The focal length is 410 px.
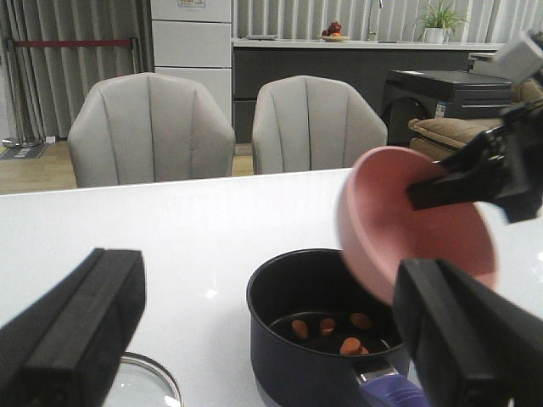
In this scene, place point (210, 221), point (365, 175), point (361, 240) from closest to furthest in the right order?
point (361, 240) < point (365, 175) < point (210, 221)

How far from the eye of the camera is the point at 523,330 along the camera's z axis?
7.1cm

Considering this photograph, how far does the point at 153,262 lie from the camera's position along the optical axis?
1.998ft

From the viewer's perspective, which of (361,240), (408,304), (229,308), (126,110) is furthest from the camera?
(126,110)

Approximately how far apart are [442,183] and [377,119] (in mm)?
1063

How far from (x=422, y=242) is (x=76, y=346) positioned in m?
0.327

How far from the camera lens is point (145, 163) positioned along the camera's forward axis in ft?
4.171

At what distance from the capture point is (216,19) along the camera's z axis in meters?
2.758

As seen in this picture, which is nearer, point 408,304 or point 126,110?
point 408,304

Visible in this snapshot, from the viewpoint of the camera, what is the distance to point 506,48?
0.932ft

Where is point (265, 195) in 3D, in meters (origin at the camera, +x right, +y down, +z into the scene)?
(-0.014, 0.022, 0.849)

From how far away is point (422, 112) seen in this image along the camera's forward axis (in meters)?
2.032

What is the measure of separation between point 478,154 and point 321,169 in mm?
1093

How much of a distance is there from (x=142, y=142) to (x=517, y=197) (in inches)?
44.18

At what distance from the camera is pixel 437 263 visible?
0.097 metres

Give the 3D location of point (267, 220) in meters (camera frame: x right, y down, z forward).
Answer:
(-0.008, 0.065, 0.746)

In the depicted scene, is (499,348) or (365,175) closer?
(499,348)

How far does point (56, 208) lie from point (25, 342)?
775 mm

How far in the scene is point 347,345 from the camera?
44.6 cm

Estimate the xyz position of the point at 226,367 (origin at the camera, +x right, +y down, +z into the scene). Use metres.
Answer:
(-0.047, 0.189, 0.432)

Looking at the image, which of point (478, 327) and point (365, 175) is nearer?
point (478, 327)

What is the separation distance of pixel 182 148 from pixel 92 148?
259 mm

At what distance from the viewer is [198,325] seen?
0.488 meters
